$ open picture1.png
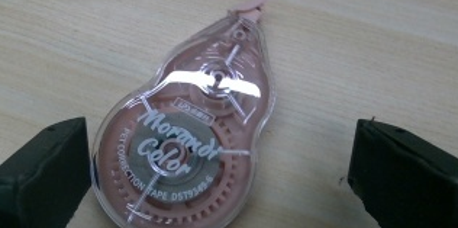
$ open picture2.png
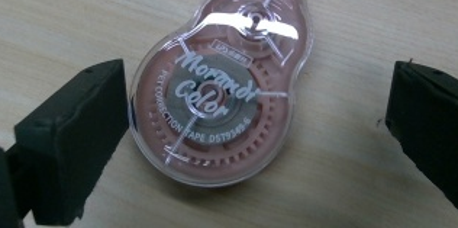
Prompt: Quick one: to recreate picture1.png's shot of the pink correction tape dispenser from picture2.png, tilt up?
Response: Yes

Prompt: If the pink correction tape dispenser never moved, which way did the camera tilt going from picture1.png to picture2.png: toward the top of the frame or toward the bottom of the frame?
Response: Toward the bottom of the frame

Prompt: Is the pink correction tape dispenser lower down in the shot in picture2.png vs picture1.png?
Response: No

